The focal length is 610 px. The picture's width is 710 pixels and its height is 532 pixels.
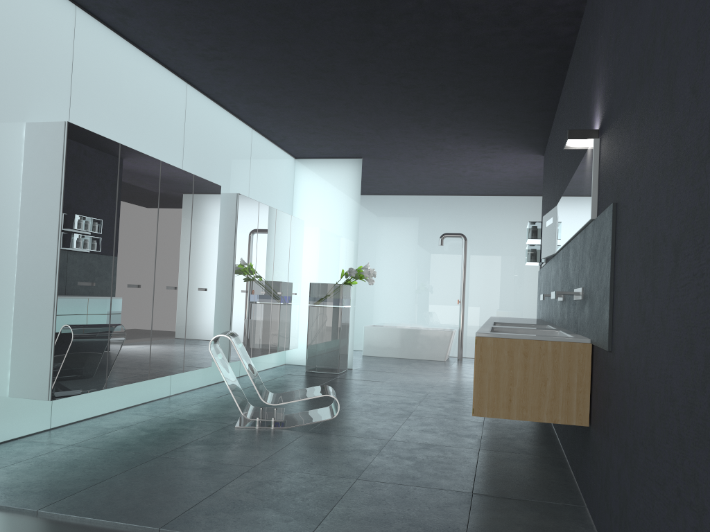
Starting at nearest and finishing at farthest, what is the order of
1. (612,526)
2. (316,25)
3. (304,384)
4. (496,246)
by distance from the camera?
(612,526) → (316,25) → (304,384) → (496,246)

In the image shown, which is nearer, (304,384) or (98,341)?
(98,341)

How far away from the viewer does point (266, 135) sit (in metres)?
9.76

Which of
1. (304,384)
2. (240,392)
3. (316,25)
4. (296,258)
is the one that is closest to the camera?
(316,25)

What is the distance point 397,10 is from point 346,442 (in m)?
3.80

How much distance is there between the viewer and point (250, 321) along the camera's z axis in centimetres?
858

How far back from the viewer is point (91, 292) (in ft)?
17.2

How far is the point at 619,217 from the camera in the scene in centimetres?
322

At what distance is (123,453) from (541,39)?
16.9 feet

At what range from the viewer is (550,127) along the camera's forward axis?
863 centimetres

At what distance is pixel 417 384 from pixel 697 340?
7.59 metres

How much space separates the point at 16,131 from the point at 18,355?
179cm

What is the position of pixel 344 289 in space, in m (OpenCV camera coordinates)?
(-0.17, 0.18, 10.29)

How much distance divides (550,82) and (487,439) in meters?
3.98

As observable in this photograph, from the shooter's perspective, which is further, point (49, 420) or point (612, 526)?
point (49, 420)

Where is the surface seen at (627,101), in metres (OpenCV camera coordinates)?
(1.38, -0.90, 3.11)

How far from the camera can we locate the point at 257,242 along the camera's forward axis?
871 cm

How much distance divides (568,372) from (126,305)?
3.95 meters

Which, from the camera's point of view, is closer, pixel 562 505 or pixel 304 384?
pixel 562 505

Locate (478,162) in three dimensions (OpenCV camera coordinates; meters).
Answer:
(2.21, -2.09, 10.95)

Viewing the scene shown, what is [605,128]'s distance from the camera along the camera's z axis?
12.5 feet

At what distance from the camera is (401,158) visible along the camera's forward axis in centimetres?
1096

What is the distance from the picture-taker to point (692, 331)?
1.91 metres
